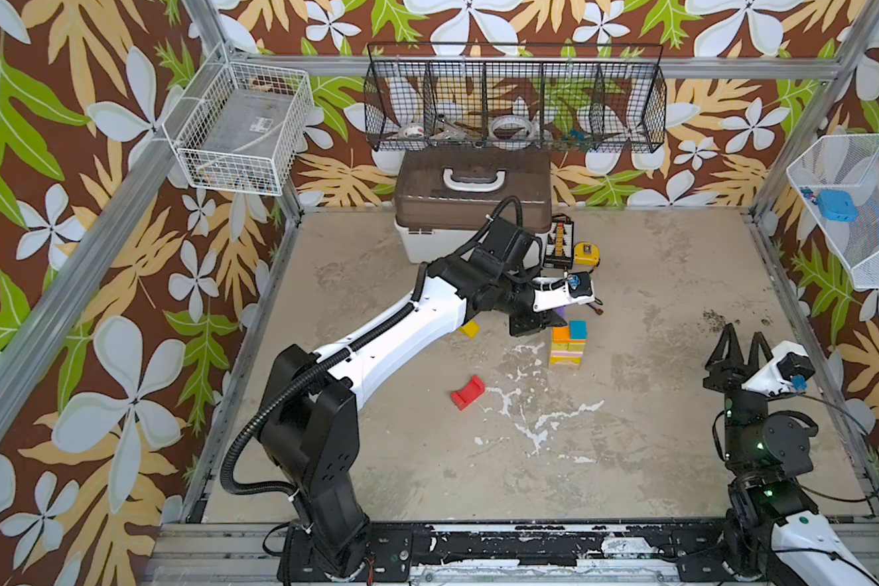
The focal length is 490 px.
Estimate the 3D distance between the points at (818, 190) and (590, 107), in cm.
46.3
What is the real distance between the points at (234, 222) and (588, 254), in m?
0.761
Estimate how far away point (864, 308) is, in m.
0.912
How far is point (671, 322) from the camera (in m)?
1.023
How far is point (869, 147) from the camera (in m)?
0.890
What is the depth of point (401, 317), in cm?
53.8
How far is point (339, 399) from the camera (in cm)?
44.4
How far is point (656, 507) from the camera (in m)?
0.805
